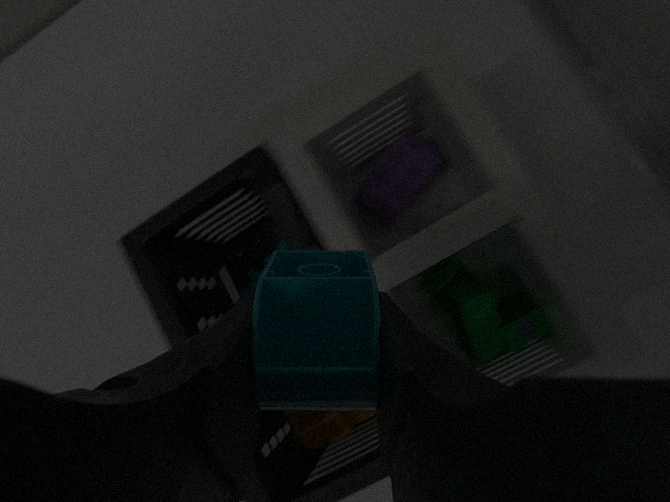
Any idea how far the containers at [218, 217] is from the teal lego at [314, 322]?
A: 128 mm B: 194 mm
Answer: B
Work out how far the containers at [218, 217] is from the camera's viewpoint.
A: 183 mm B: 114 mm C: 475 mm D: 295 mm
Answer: D
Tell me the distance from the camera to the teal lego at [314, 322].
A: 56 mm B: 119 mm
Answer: B
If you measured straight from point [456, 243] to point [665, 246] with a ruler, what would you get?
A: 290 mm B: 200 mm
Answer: B
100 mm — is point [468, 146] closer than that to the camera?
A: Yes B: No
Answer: B
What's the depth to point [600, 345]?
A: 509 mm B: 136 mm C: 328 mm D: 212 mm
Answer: D
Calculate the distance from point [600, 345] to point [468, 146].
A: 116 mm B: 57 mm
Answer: A
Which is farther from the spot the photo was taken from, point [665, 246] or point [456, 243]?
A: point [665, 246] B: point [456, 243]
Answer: A
